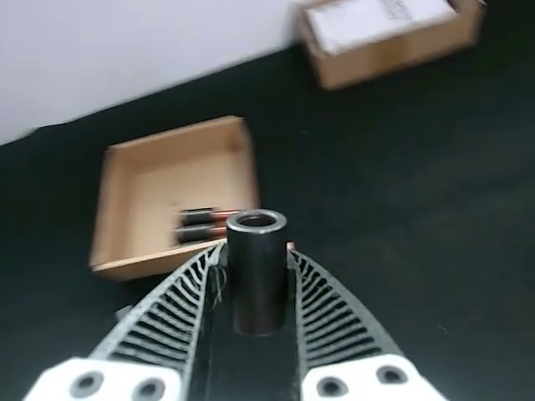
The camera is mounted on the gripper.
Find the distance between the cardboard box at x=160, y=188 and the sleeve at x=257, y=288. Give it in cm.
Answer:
Roughly 36.9 cm
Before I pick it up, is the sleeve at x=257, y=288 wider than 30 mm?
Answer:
No
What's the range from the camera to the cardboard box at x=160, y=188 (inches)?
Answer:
Roughly 18.3 in
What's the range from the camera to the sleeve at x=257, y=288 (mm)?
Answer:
Roughly 121 mm
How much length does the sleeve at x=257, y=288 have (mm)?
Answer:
Roughly 42 mm
